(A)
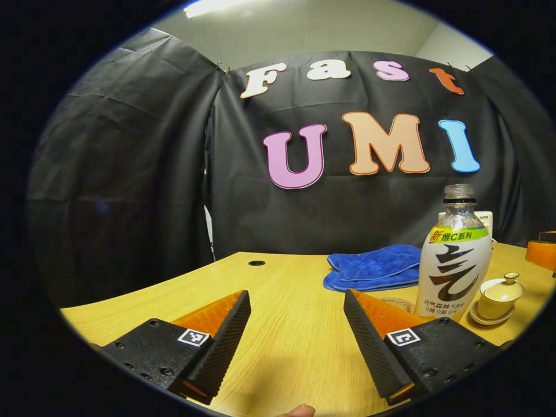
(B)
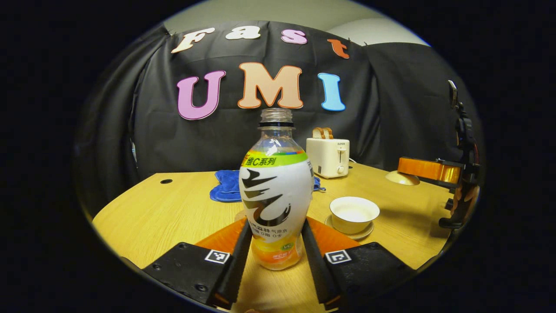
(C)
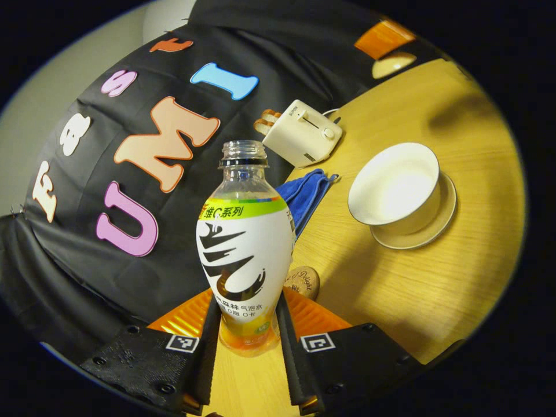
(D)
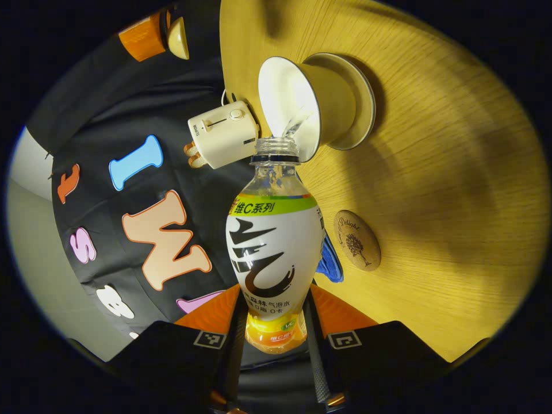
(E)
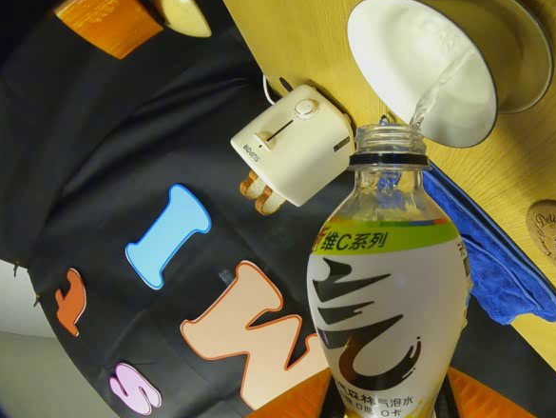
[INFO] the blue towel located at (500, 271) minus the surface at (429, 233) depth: 19.5 centimetres
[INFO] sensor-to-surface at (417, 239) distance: 7.6 centimetres
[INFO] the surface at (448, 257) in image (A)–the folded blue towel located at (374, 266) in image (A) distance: 34.6 centimetres
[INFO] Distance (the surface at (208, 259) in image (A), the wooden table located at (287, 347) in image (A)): 76.3 centimetres
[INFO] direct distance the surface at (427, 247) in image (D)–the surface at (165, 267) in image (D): 82.1 centimetres
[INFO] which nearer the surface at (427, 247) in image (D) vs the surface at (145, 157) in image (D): The surface at (427, 247) in image (D)
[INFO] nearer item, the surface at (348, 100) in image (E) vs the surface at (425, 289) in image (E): The surface at (425, 289) in image (E)
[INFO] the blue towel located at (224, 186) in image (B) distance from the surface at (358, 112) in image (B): 86.0 centimetres
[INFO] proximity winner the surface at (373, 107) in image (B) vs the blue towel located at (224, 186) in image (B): The blue towel located at (224, 186) in image (B)
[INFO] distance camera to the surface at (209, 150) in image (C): 63.6 centimetres
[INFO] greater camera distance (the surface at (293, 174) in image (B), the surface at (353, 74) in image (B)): The surface at (353, 74) in image (B)
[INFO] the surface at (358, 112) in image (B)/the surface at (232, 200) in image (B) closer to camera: The surface at (232, 200) in image (B)
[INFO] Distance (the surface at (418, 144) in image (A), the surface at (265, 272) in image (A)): 81.1 centimetres
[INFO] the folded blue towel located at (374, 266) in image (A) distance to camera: 38.5 centimetres
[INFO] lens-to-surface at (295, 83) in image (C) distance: 61.2 centimetres
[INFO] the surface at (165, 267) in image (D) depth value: 63.1 centimetres
